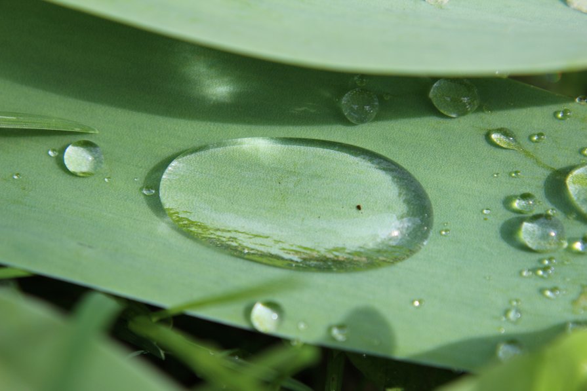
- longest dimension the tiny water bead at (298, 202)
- I'd put the tiny water bead at (298, 202) at 16 mm.
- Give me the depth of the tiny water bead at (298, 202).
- 50 mm from the camera.
